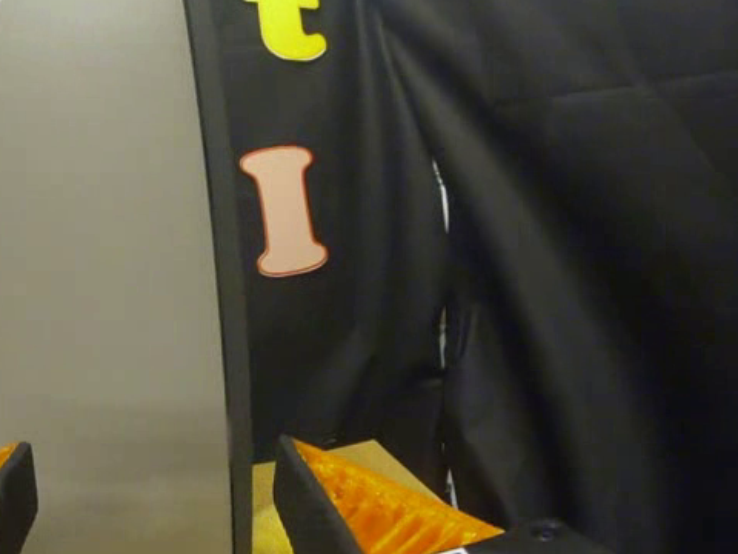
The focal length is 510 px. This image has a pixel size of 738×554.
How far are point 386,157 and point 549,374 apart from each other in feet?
2.166

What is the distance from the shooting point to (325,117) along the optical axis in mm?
1095

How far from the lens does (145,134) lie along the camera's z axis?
257 mm

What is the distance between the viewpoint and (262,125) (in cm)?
100.5

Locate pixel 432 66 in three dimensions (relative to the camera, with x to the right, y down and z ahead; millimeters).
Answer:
(185, -512, 1021)

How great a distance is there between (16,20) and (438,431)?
116.6 cm

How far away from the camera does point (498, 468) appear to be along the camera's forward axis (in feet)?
3.186

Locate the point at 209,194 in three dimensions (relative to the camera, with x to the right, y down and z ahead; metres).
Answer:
(-0.098, -0.059, 0.291)

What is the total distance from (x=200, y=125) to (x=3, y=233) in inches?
5.67

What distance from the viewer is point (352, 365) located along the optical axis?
118.7 cm

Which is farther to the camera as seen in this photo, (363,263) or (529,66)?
(363,263)

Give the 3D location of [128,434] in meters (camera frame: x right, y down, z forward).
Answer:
(-0.150, 0.124, 0.283)

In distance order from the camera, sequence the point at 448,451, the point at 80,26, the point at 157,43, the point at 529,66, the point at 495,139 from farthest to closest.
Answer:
the point at 448,451, the point at 495,139, the point at 529,66, the point at 157,43, the point at 80,26

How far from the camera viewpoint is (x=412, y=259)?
3.739 ft

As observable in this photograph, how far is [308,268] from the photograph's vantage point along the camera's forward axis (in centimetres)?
109.3

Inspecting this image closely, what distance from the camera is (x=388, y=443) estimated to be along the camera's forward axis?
3.846ft

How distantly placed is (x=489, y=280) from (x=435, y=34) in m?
0.601

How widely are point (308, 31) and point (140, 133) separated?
39.05 inches

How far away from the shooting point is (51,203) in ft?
0.740

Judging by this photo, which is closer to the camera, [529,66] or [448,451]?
[529,66]

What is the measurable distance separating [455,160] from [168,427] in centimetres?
89.2

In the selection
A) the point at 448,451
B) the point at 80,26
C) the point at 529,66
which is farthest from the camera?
the point at 448,451

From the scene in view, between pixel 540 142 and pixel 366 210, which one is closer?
pixel 540 142
